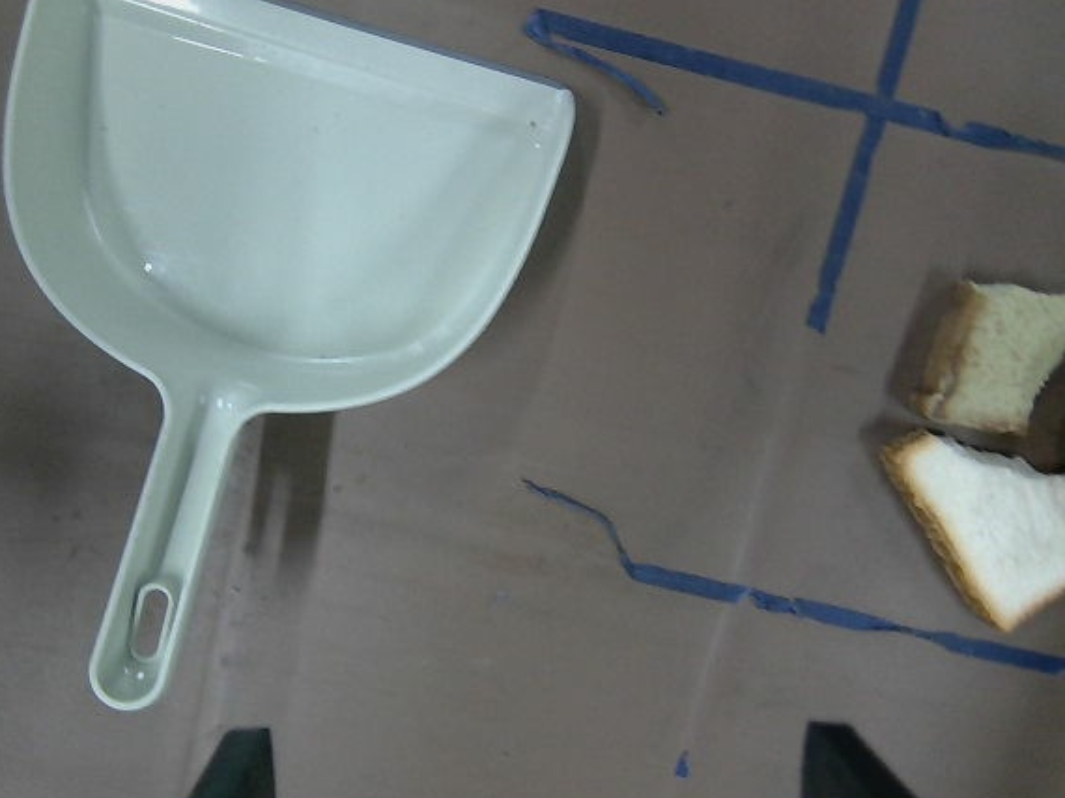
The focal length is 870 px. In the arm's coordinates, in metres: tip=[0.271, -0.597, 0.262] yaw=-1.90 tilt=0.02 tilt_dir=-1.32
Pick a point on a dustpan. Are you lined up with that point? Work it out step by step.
Dustpan: at (277, 204)
Going straight down, the gripper lands at: (487, 496)
Gap right in the image: about -0.095 m
Gap up in the image: about 0.141 m
Image right, in the arm's axes = (cos(yaw), sin(yaw)) = (cos(-1.90), sin(-1.90)) = (-0.323, -0.946)
Image up, in the arm's axes = (-sin(yaw), cos(yaw)) = (0.946, -0.323)
Move = gap right * image right + gap up * image up = -0.095 * (-0.323, -0.946) + 0.141 * (0.946, -0.323) = (0.164, 0.044) m
Target = tip + move = (0.271, -0.597) + (0.164, 0.044) = (0.435, -0.553) m
Distance to move = sqrt(0.164^2 + 0.044^2) = 0.170 m
Lined up (within 0.02 m)? 0.170 >= 0.02, so no
